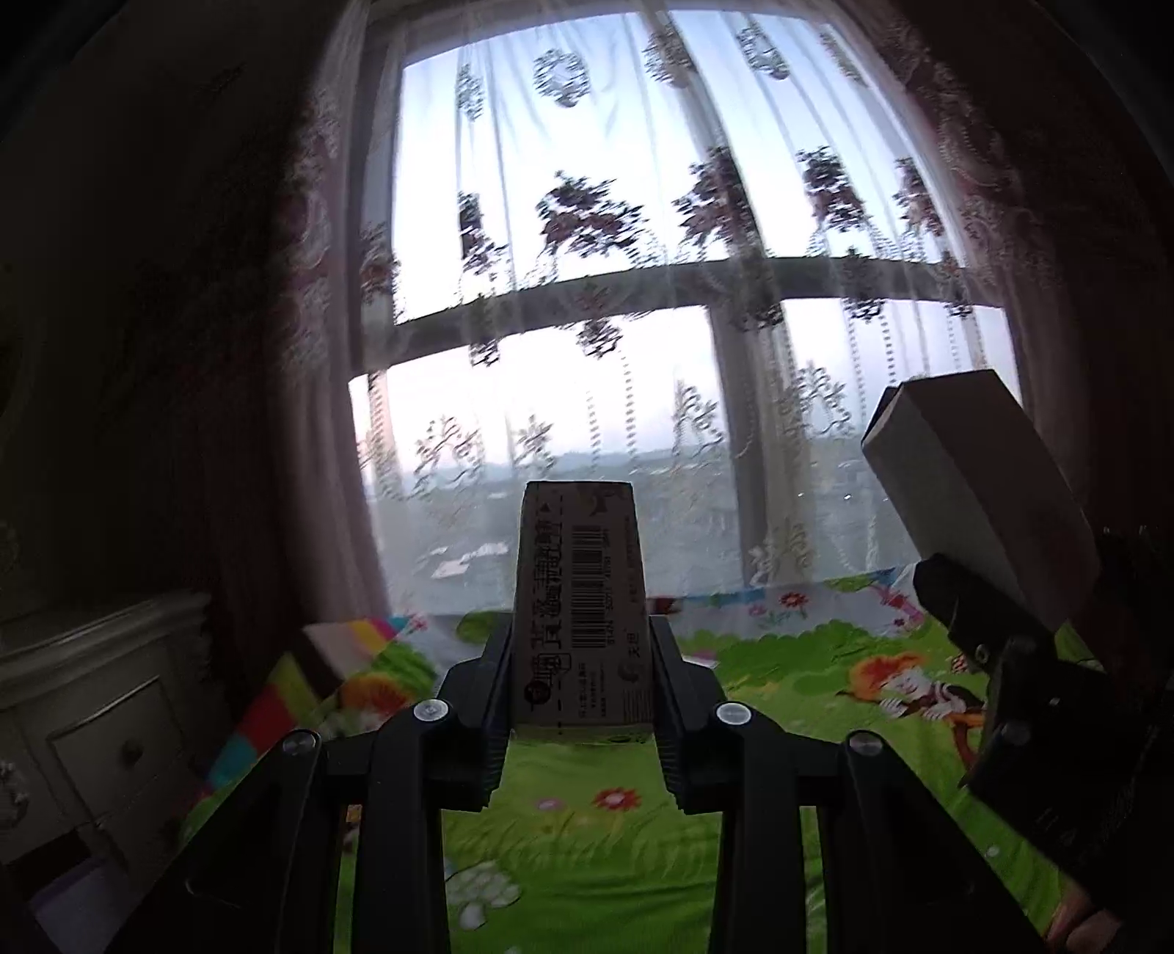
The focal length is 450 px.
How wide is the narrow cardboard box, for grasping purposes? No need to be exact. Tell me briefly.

The narrow cardboard box: about 33 mm.

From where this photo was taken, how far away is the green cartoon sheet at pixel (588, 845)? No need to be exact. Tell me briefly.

Roughly 274 mm.

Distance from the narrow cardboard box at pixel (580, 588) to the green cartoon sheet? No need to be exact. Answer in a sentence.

They're about 285 mm apart.

